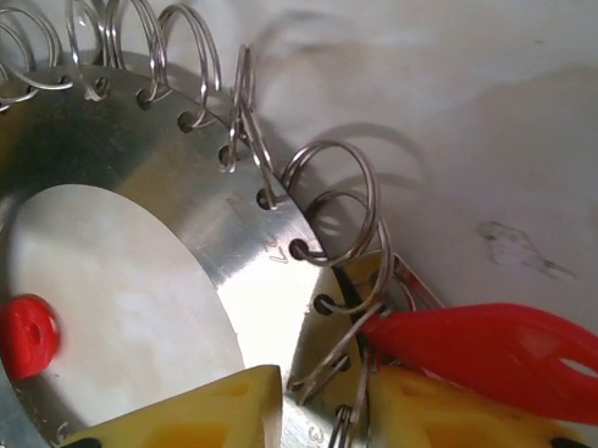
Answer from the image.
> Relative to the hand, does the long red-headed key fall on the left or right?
right
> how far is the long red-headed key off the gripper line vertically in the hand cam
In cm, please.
2.1 cm up
